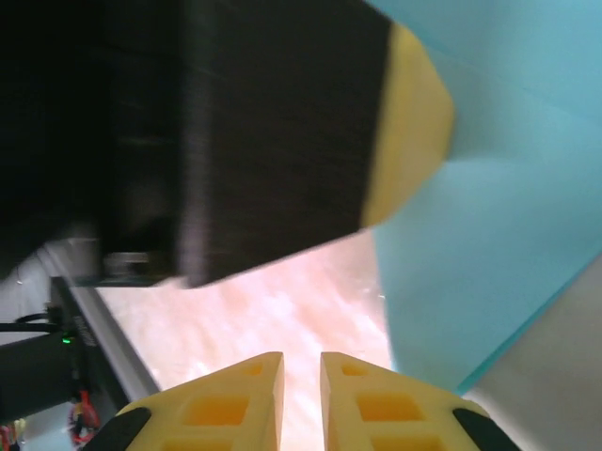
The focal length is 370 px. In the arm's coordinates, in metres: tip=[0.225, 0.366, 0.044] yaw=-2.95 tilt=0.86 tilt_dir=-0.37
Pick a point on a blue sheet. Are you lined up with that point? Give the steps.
Blue sheet: pixel (494, 235)
Spot straight below the gripper: (376, 337)
Gap right in the image ≈ 0.034 m
Gap up in the image ≈ 0.034 m
Image right, in the arm's axes = (cos(yaw), sin(yaw)) = (cos(-2.95), sin(-2.95)) = (-0.982, -0.190)
Image up, in the arm's axes = (-sin(yaw), cos(yaw)) = (0.190, -0.982)
Move = gap right × image right + gap up × image up = 0.034 × (-0.982, -0.190) + 0.034 × (0.190, -0.982) = (-0.027, -0.040) m
New position = tip + move = (0.225, 0.366) + (-0.027, -0.040) = (0.198, 0.326) m
Distance to move = √((-0.027)² + (-0.040)²) = 0.048 m
Lined up (within 0.02 m)? 0.048 ≥ 0.02, so no
